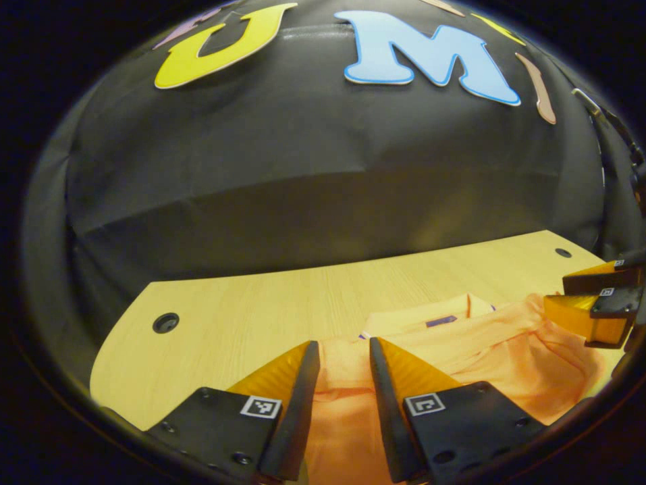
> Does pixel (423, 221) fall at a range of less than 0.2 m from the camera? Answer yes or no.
no
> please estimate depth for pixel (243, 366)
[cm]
Looks like 19.0 cm.
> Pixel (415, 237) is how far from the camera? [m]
I'd say 0.359 m.
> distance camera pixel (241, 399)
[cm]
About 6.2 cm.
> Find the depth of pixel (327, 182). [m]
Its depth is about 0.319 m.
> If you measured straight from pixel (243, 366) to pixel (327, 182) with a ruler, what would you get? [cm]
My estimate is 30.4 cm.
